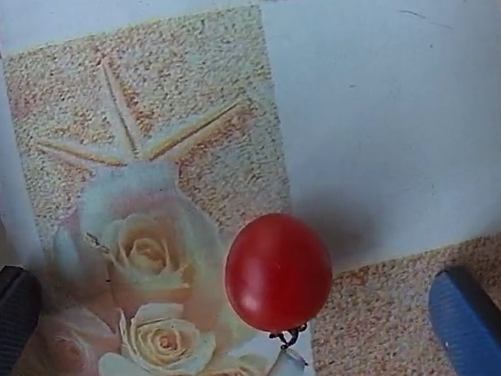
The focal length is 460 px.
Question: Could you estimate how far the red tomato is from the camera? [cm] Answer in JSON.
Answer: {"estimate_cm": 8.7}

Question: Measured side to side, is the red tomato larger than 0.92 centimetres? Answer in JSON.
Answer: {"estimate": true}

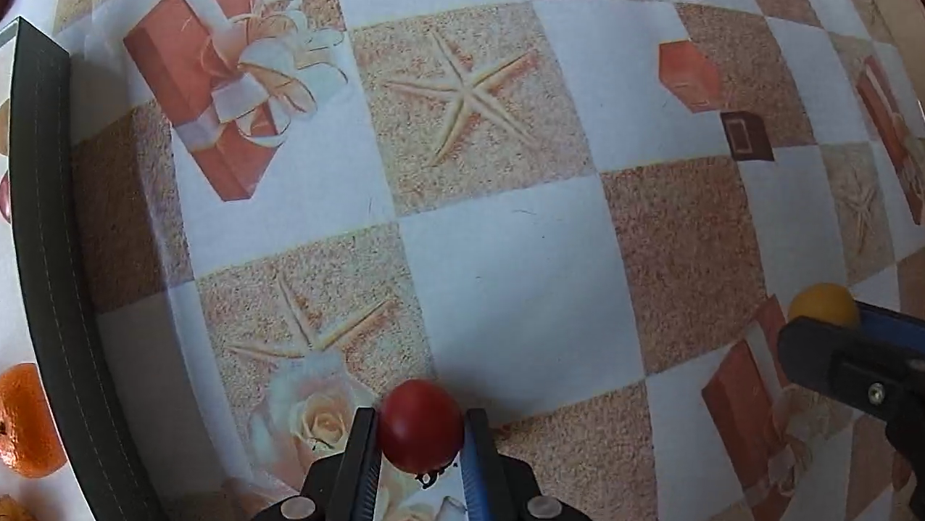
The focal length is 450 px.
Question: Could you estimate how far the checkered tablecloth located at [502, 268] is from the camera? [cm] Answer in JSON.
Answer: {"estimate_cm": 12.1}

